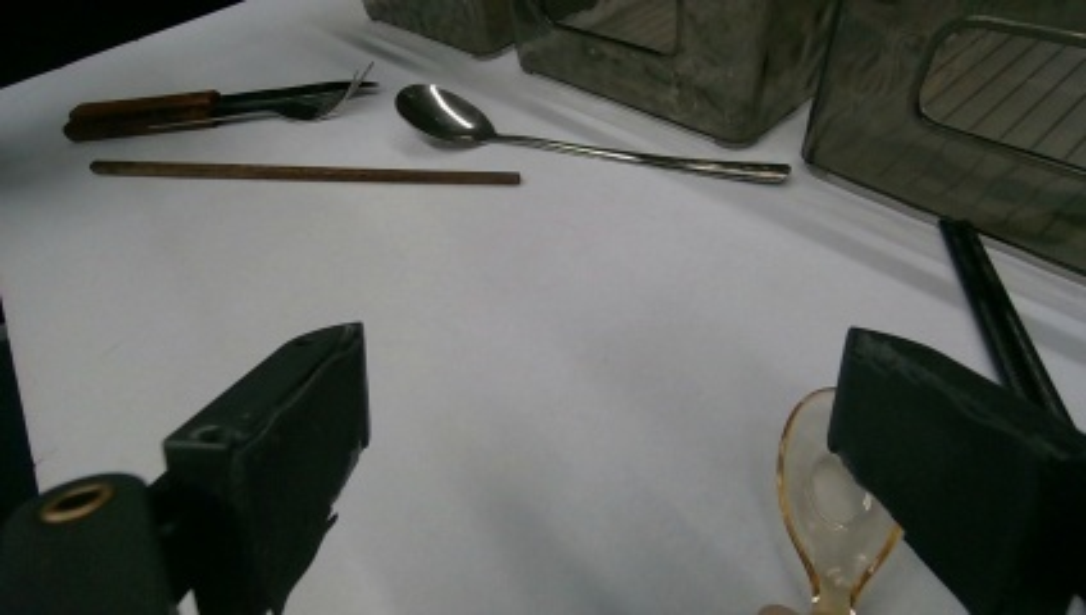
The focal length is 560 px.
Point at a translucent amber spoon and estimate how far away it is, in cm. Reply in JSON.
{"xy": [843, 529], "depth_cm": 12.8}
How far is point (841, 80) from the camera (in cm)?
18.3
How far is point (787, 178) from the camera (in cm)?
21.3
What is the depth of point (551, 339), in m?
0.180
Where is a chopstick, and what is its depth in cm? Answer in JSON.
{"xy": [1015, 357], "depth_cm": 14.7}
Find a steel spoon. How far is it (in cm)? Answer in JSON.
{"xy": [431, 108], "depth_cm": 26.5}
